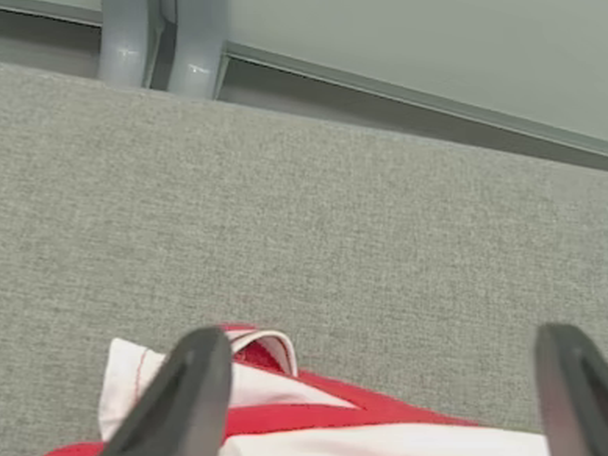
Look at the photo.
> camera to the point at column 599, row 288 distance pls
31.5 centimetres.
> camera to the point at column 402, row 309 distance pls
29.3 centimetres.
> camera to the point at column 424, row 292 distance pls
29.9 centimetres.
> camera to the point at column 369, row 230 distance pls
31.4 centimetres.
